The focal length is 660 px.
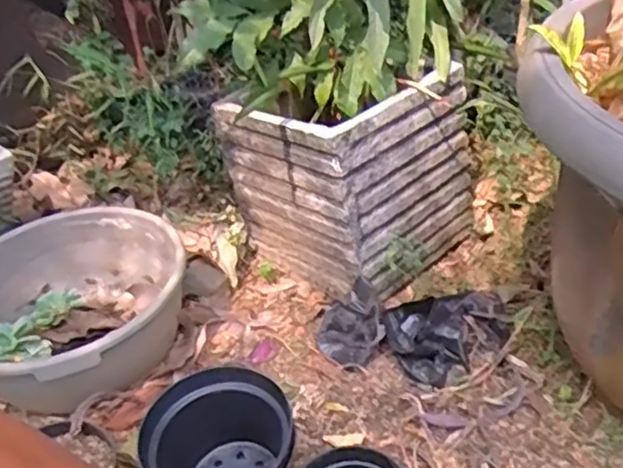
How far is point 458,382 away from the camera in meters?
0.947

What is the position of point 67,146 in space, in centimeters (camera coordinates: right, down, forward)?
(-64.8, -23.3, 175.7)

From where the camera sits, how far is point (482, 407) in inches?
36.03

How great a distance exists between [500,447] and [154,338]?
20.25 inches

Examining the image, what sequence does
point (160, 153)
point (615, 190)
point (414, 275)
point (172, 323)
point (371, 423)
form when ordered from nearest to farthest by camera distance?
point (615, 190)
point (371, 423)
point (172, 323)
point (414, 275)
point (160, 153)

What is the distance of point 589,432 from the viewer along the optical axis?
877 millimetres

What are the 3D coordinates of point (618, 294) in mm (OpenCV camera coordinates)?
(336, 67, 725)

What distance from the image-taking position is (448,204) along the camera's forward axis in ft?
3.891

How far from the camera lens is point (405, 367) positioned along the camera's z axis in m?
0.976

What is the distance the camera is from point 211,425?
2.968 ft

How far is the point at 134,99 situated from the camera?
4.492 feet

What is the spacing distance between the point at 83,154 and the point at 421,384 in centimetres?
121.6

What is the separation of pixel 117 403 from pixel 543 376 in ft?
2.037

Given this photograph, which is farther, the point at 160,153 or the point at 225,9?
the point at 160,153

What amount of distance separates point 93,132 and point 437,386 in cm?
122.3

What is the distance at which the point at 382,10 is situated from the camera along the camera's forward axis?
3.100ft

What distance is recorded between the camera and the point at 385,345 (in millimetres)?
1001

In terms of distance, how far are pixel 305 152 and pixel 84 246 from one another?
1.584 feet

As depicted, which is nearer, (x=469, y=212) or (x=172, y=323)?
(x=172, y=323)

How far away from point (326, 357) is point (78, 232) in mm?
513

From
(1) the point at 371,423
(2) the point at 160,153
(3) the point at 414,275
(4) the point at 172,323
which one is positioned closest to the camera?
(1) the point at 371,423

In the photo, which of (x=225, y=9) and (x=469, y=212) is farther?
(x=469, y=212)

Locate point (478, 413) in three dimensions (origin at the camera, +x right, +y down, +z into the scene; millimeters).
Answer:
(229, 246, 908)
